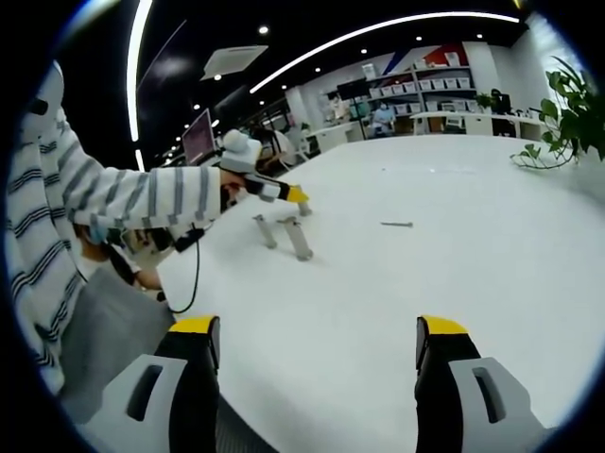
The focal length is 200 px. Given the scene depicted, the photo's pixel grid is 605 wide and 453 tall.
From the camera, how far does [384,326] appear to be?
164mm

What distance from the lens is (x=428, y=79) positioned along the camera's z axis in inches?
120.84

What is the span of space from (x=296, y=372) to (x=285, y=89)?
6616 millimetres

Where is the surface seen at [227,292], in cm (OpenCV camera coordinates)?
(-13.1, 9.5, 28.2)

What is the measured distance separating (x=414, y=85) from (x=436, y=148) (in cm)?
469.6

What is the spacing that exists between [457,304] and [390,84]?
5.567 m

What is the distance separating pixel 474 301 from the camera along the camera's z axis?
14.0cm

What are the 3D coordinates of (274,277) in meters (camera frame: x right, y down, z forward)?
(-0.053, 0.067, 0.279)

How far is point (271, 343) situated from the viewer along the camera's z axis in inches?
7.22

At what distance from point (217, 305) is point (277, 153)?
2.340m

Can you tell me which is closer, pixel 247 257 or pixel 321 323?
pixel 321 323

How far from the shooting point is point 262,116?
5.149m

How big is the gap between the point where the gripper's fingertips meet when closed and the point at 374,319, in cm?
7.8

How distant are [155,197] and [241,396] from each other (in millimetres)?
325

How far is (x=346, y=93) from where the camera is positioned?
10.597ft

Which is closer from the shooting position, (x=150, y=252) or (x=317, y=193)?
(x=317, y=193)

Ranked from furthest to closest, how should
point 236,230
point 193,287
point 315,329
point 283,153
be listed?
point 283,153
point 236,230
point 193,287
point 315,329

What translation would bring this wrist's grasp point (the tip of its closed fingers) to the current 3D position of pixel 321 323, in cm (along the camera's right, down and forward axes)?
(0.6, 3.3, 6.5)

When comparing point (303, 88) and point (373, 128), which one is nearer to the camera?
point (373, 128)

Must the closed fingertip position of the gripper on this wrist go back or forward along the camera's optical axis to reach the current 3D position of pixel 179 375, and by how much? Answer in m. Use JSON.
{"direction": "back", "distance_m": 0.058}

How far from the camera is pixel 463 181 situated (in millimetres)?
333

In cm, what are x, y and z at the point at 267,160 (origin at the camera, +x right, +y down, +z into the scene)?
(-54.2, -87.0, 234.1)

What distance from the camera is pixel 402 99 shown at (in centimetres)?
382.6

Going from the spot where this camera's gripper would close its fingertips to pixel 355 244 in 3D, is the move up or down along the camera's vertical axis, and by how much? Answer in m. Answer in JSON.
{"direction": "up", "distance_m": 0.042}

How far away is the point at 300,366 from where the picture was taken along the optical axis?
15.4 cm

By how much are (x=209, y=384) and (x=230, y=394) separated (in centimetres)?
8.5

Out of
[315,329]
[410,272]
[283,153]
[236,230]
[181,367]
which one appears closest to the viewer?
[181,367]
